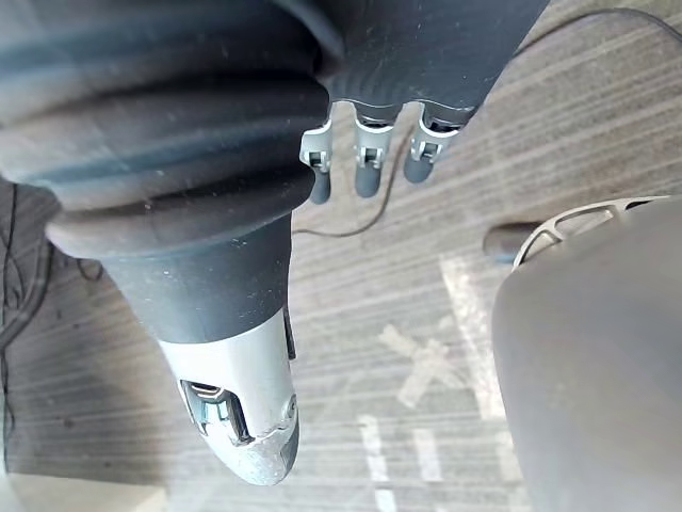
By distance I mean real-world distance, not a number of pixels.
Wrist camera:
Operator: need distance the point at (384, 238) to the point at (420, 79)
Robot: 22.4 inches.
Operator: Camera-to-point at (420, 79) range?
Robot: 3.7 inches.
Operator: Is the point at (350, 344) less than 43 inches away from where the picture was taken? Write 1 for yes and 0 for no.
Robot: 1
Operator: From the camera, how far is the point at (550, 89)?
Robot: 19.7 inches.
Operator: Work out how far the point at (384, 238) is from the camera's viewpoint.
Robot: 25.8 inches.
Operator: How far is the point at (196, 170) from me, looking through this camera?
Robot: 2.0 inches.
